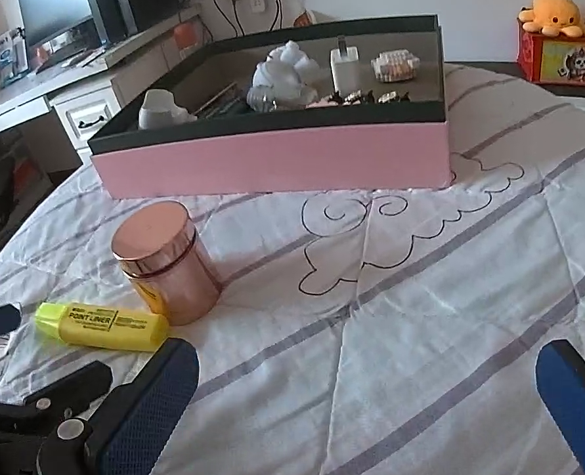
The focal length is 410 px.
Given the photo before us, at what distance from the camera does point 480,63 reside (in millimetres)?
1131

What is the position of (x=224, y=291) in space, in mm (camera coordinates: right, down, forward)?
(-38, 29, 220)

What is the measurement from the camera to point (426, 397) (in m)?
0.145

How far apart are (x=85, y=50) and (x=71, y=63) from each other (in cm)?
17.0

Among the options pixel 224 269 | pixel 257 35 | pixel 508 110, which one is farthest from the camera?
pixel 257 35

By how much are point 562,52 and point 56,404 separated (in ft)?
4.128

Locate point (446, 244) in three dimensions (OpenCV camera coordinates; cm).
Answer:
(8.0, 0.4, 20.1)

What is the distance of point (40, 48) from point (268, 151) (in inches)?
77.38

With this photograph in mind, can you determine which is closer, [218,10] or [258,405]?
[258,405]

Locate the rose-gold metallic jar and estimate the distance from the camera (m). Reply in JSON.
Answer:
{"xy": [167, 263], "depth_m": 0.187}

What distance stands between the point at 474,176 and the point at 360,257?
0.097 meters

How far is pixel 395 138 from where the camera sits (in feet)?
0.738

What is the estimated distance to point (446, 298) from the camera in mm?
177

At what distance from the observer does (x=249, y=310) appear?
0.205 metres

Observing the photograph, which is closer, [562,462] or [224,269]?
[562,462]

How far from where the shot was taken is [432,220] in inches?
8.57

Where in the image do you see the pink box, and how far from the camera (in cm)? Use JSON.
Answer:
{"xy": [274, 160], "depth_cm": 26.1}

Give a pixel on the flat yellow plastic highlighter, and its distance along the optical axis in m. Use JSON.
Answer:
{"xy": [102, 325], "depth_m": 0.205}

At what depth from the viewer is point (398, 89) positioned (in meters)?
0.351

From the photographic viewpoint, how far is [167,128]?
27.1 cm
